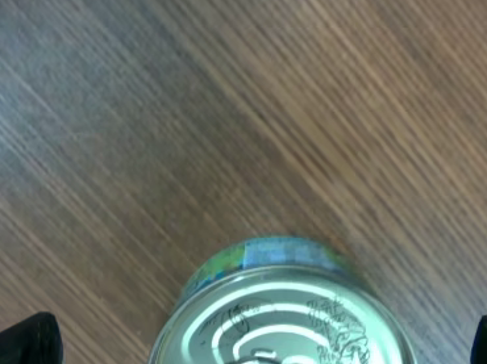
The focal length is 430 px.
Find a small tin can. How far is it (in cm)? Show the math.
Location: (281, 344)
Edges: (165, 327), (399, 327)
Size in the image = 399 - 165 = 234 px
Real size ≈ 6.3 cm
Depth = focal length · real size / size in the image = 430 · 6.3 / 234 = 11.6 cm
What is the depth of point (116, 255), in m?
0.143
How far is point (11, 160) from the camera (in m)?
0.138
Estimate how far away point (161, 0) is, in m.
0.132
